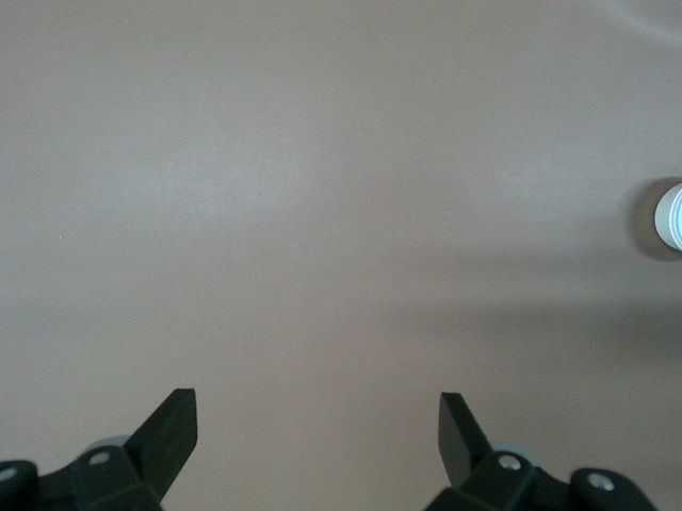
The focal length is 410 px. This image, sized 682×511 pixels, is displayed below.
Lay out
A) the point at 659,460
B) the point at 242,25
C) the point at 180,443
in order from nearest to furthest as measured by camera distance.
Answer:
the point at 180,443 → the point at 242,25 → the point at 659,460

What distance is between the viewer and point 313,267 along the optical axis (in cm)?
60.6

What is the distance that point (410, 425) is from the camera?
24.53 inches

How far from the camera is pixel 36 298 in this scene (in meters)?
0.616

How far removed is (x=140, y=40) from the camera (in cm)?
57.9

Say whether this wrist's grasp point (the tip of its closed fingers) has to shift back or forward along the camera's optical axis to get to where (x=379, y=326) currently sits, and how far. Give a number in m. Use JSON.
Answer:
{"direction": "forward", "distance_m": 0.447}

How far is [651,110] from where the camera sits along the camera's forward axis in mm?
578

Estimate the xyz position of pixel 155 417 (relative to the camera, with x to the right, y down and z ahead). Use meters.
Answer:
(-0.058, 0.049, 0.126)

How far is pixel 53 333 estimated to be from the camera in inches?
24.46

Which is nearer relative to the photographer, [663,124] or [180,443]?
[180,443]

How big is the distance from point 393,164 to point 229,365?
0.385m

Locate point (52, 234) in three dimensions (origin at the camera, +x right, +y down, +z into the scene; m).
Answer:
(-0.432, -0.038, 0.607)

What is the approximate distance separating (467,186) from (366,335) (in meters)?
0.262

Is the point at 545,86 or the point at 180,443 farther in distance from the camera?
the point at 545,86

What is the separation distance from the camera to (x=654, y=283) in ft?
1.961

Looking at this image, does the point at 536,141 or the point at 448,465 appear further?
the point at 536,141

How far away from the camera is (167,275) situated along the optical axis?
2.002ft

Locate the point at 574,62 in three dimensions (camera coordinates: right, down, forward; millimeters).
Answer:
(323, -277, 573)

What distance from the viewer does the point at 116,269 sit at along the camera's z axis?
611 mm

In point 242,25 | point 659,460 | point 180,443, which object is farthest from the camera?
point 659,460

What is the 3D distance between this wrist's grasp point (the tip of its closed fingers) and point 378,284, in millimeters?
447

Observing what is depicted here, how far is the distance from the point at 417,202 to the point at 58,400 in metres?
0.624

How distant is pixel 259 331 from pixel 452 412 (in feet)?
1.679

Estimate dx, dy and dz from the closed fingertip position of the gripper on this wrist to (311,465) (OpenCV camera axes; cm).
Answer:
(-4.0, 25.5, 46.9)

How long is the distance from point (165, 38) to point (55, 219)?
1.012 feet

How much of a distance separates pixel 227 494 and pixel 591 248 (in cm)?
66.6

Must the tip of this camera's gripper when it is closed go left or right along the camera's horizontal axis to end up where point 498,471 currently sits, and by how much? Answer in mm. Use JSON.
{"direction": "right", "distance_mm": 48}
